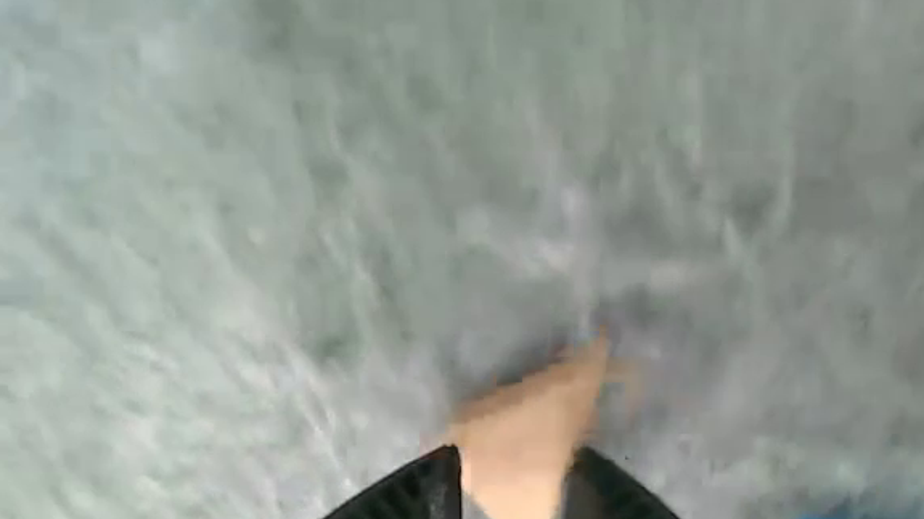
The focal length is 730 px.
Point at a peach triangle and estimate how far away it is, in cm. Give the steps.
Position in the image: (531, 428)
Opposite edges: (464, 405), (575, 451)
Size in the image = √((575 − 464)² + (451 − 405)²) = 120 px
True size ≈ 2.2 cm
Depth = focal length × true size ÷ size in the image = 730 × 2.2 ÷ 120 = 13.4 cm
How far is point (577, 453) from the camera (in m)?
0.131
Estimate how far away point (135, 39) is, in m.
0.119
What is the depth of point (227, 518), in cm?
15.0
